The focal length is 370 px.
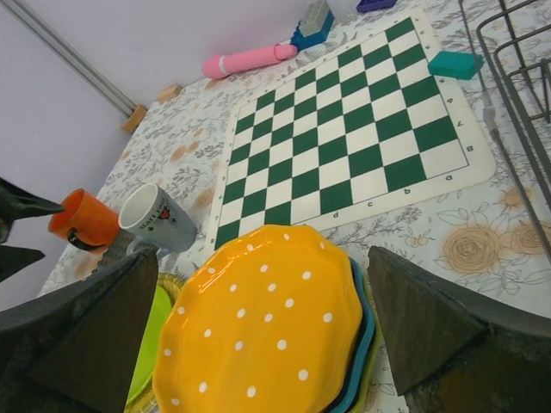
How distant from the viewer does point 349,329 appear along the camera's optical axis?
255 millimetres

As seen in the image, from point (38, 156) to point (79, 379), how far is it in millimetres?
872

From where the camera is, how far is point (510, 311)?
0.278 feet

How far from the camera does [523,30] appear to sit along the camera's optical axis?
0.395 meters

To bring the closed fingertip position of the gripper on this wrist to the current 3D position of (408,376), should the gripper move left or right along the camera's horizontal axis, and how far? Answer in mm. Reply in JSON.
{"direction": "right", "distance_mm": 45}

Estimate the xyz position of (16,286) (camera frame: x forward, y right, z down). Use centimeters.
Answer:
(73.5, -52.9, 16.5)

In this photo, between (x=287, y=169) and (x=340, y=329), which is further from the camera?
(x=287, y=169)

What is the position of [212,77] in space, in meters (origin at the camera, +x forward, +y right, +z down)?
(0.781, -0.134, -0.271)

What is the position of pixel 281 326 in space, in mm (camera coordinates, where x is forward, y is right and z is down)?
(295, 5, 95)

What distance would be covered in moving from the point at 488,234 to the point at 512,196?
3.8 centimetres

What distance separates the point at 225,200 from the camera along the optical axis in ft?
1.690

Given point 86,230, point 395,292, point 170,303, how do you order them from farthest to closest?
point 86,230 > point 170,303 > point 395,292

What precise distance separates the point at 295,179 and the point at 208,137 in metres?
0.264

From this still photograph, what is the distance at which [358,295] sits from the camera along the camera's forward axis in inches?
10.46

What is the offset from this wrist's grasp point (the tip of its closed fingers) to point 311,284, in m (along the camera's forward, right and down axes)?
(0.156, 0.035, 0.044)

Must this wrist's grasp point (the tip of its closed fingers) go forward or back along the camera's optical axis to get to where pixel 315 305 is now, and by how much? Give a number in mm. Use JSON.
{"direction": "forward", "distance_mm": 141}

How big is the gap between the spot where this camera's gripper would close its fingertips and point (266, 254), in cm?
20.6

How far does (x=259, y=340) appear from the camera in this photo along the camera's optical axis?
299 millimetres

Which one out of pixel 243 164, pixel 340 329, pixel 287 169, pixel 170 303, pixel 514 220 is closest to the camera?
pixel 340 329

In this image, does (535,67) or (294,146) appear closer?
(535,67)

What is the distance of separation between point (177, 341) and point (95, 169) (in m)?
0.700

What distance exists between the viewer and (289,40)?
0.711 m

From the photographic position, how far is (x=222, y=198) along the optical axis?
1.714 feet

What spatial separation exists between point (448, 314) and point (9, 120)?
36.54 inches

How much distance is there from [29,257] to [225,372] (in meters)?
0.401

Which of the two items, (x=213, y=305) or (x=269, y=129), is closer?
(x=213, y=305)

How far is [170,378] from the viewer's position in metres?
0.316
